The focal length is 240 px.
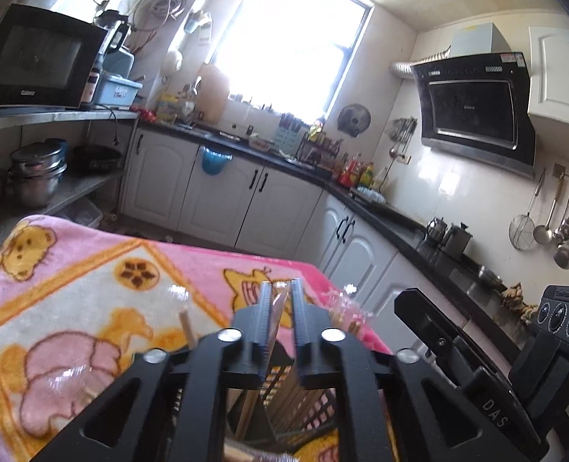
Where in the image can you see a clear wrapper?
(279, 316)

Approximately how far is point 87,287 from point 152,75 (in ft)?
5.406

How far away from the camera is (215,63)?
5.413ft

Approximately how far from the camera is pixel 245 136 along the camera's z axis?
184.5 centimetres

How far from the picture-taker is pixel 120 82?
81.7cm

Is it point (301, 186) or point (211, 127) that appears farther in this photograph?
point (211, 127)

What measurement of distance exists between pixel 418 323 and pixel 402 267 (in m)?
0.747

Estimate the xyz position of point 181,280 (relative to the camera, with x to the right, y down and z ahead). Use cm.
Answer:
(-19.7, 9.4, 42.8)

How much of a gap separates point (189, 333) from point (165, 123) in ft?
4.800

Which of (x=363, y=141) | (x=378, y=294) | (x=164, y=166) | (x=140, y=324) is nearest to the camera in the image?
(x=140, y=324)

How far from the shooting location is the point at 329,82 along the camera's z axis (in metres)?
1.894

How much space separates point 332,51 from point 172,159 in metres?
1.760

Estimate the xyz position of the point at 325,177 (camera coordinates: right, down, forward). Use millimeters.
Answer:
(296, -388, 1713)

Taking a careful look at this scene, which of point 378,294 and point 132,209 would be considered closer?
point 378,294

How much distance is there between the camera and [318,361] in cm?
7.3

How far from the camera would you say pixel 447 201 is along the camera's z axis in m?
1.221

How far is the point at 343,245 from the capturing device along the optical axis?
46.91 inches

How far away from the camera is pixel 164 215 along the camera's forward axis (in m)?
1.448

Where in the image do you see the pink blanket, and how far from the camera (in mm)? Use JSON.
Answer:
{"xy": [83, 296], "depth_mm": 272}
